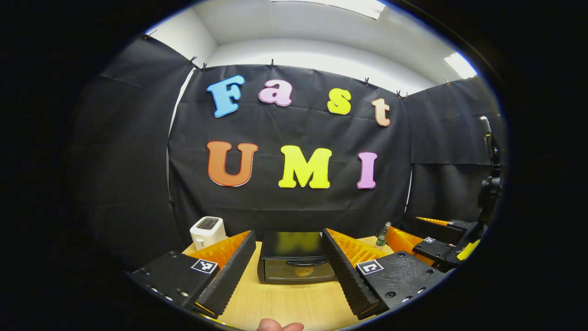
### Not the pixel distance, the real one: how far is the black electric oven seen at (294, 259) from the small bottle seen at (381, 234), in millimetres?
It's about 507 millimeters.

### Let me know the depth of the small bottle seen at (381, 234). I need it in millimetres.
587 millimeters, roughly.

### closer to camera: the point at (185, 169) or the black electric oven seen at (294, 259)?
Going with the black electric oven seen at (294, 259).

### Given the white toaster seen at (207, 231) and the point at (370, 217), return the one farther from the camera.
The point at (370, 217) lies farther out.

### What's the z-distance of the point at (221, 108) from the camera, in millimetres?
It's about 804 millimeters away.

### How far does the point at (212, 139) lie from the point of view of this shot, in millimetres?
799 millimeters or so.

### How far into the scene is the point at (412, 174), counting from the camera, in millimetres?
892 millimeters.

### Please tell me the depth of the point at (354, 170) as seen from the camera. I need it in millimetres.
Estimated at 910 millimeters.

